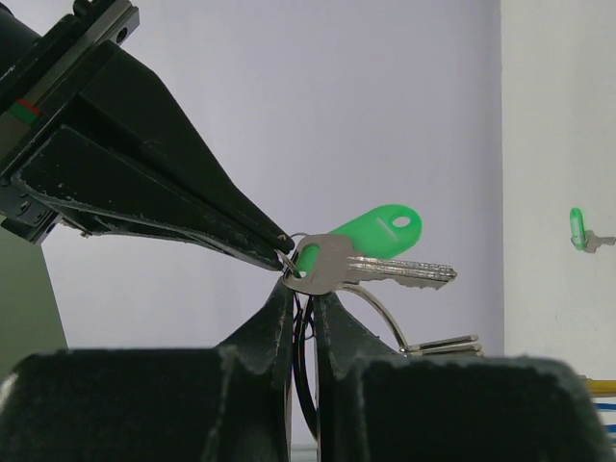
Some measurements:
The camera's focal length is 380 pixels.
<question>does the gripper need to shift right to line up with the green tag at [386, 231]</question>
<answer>Yes</answer>
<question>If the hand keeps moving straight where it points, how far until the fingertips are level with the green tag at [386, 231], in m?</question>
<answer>0.006</answer>
